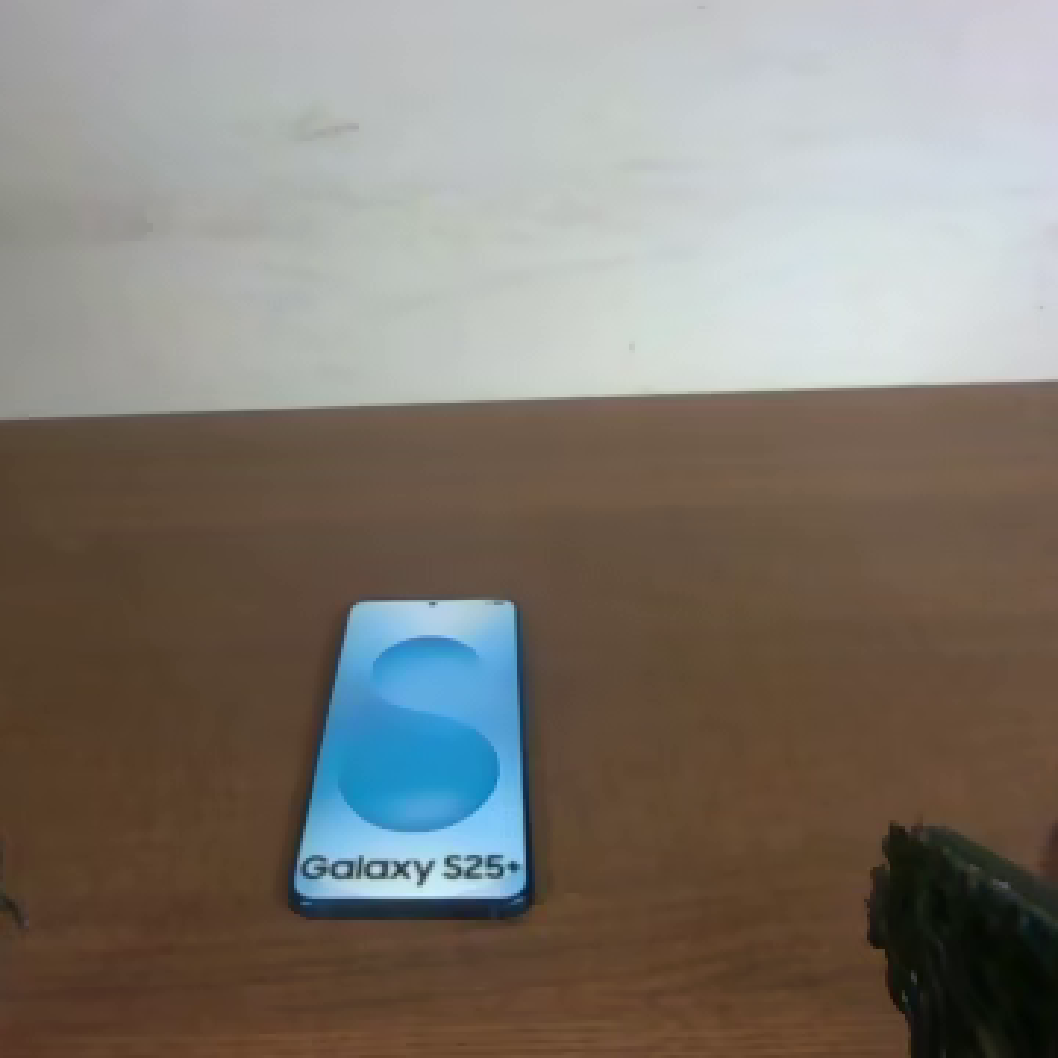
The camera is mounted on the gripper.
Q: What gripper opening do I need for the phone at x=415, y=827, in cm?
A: About 7.4 cm, judging by the image.
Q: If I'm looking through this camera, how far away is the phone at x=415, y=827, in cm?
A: 31.7 cm from the camera.
